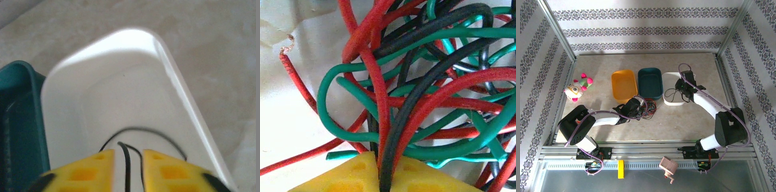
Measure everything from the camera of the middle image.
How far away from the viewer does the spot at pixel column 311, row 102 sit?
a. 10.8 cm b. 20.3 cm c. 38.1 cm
a.

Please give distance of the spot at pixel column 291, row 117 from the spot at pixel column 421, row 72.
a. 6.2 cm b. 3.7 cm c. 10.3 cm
a.

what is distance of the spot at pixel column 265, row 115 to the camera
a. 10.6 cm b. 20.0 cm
a.

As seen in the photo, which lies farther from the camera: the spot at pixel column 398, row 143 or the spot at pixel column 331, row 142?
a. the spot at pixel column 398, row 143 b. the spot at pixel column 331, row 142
b.

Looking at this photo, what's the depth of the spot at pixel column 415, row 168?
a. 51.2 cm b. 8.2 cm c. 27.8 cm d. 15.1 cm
b.

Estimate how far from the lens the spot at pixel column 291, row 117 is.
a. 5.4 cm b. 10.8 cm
b.

